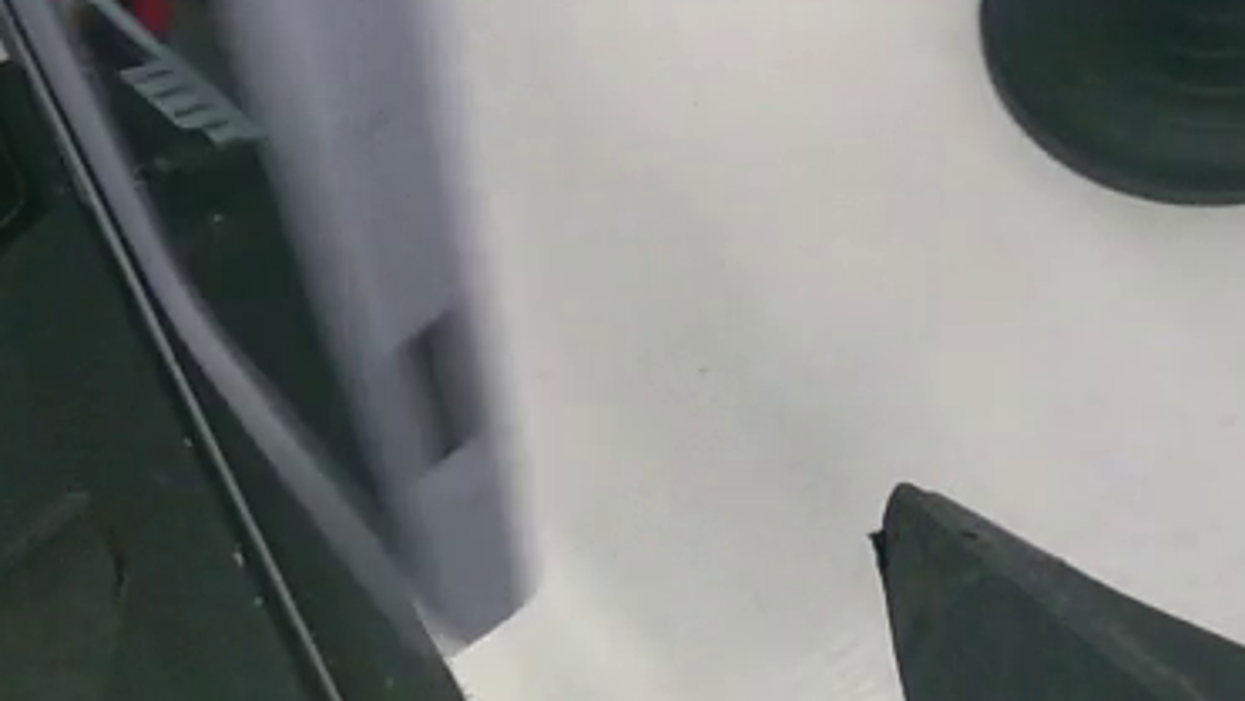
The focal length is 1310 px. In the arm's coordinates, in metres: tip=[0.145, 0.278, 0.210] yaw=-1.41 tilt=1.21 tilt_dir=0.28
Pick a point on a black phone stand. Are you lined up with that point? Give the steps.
Black phone stand: at (1223, 1)
Spot straight below the gripper: (742, 666)
Offset right in the picture: about 0.130 m
Offset up in the picture: about 0.156 m
Picture right, in the arm's axes = (cos(yaw), sin(yaw)) = (cos(-1.41), sin(-1.41)) = (0.160, -0.987)
Picture up, in the arm's axes = (-sin(yaw), cos(yaw)) = (0.987, 0.160)
Move = offset right * picture right + offset up * picture up = 0.130 * (0.160, -0.987) + 0.156 * (0.987, 0.160) = (0.175, -0.103) m
Goal = tip + move = (0.145, 0.278) + (0.175, -0.103) = (0.320, 0.175) m
Length of the move = sqrt(0.175^2 + (-0.103)^2) = 0.203 m
Lined up (within 0.02 m)? 0.203 >= 0.02, so no
